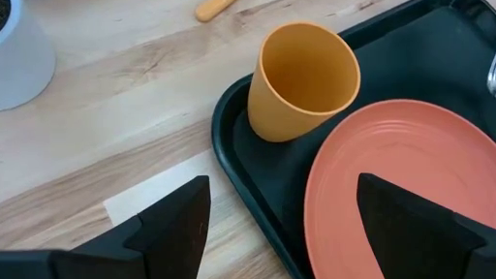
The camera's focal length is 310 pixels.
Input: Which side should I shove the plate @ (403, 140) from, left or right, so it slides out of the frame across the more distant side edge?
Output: Right.
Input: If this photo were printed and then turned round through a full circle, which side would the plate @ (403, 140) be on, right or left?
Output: Right.
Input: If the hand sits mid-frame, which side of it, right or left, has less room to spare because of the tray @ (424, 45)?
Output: Right.
